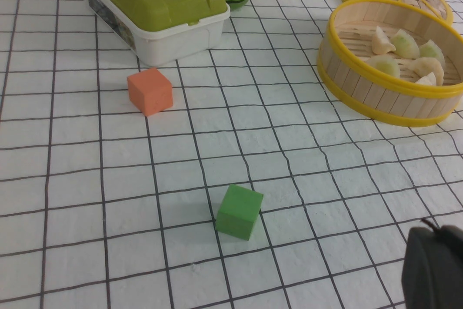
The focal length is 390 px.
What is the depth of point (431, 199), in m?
0.47
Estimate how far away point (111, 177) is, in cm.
40.0
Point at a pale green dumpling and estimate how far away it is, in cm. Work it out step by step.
Location: (402, 40)
Edge pixels: (393, 35), (416, 58)
Apparent size = √((416 - 393)² + (58 - 35)²) = 33 px
True size ≈ 5.0 cm
Depth = focal length × true size / apparent size = 390 × 5.0 / 33 = 59.1 cm
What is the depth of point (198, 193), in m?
0.41
